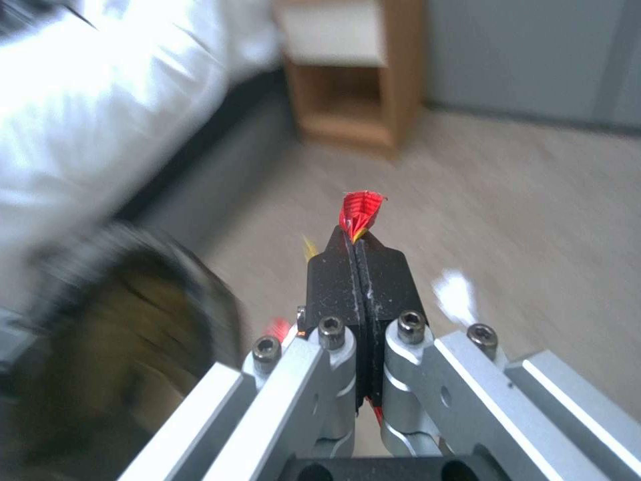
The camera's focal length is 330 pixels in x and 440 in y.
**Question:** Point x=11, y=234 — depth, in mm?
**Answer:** About 519 millimetres

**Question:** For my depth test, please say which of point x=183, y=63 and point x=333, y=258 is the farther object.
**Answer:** Point x=183, y=63

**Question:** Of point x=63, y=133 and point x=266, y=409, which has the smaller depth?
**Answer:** Point x=266, y=409

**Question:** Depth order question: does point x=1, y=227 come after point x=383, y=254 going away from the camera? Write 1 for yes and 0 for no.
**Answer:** 1

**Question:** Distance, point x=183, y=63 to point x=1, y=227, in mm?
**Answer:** About 364 millimetres

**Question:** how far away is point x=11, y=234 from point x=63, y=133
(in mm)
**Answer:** About 147 millimetres

